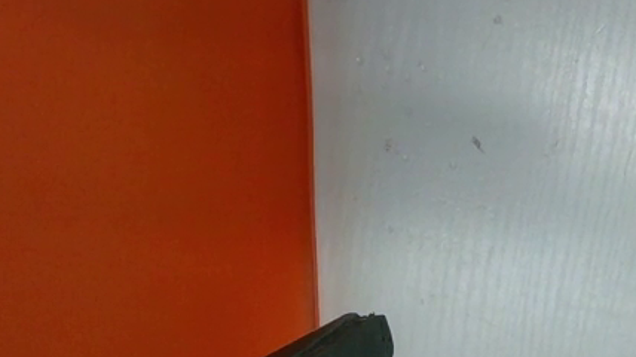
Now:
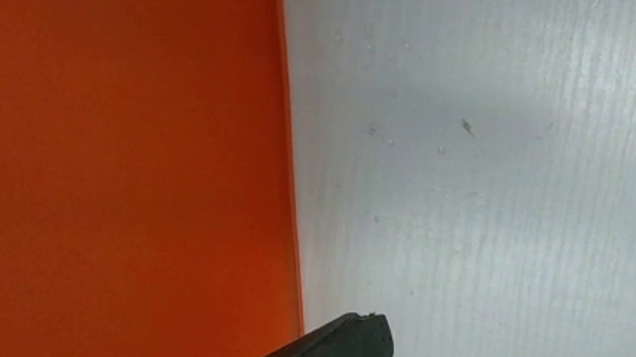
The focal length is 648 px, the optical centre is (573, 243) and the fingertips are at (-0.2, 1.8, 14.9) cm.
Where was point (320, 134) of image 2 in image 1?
[339, 149]
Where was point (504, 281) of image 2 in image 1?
[511, 291]
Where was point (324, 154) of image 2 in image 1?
[342, 168]
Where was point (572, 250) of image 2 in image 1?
[576, 262]
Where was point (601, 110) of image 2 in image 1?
[604, 129]
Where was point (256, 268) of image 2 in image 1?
[273, 275]
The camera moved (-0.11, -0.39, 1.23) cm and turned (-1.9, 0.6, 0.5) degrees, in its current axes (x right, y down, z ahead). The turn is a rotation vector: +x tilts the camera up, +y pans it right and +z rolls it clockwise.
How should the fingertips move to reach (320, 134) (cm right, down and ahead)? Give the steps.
Same point in image 1: (339, 149)
Lens distortion: small
Without the rotation = (339, 149) rotated by (1.9, -0.6, -0.5) degrees = (329, 129)
Parallax in x = 329 - 320 = 9 px, too small to triangulate
Depth by eye ≈ 23.0 cm
Right of the camera = (x - centre x) × depth / focal length = (320 - 573) × 23.0 / 648 = -9.0 cm
Down from the camera = (y - centre y) × depth / focal length = (134 - 243) × 23.0 / 648 = -3.9 cm
From the fingertips = (right, down, depth) - fingertips = (-9.0, -3.9, 23.0) - (-0.2, 1.8, 14.9) = (-8.8, -5.7, 8.1) cm
If I closed now, would that point be between the fingertips? no
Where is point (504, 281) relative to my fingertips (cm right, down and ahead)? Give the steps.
Same point in image 1: (511, 291)
Lens distortion: small
Without the rotation = (511, 291) rotated by (1.9, -0.6, -0.5) degrees = (505, 270)
Parallax in y = 270 - 281 = -11 px
Pixels from centre = 270 - 243 = 27 px
Depth = (focal length × move down - pixels from centre × move ahead) / parallax = (648 × (-0.39) - 27 × 1.23) / (-11) = (-252.72 - 33.21) / (-11) = -285.93 / (-11) = 26.0 cm
Right of the camera = (x - centre x) × depth / focal length = (504 - 573) × 26.0 / 648 = -2.8 cm
Down from the camera = (y - centre y) × depth / focal length = (281 - 243) × 26.0 / 648 = 1.5 cm
From the fingertips = (right, down, depth) - fingertips = (-2.8, 1.5, 26.0) - (-0.2, 1.8, 14.9) = (-2.6, -0.3, 11.1) cm
If I closed now, would that point be between the fingertips? no
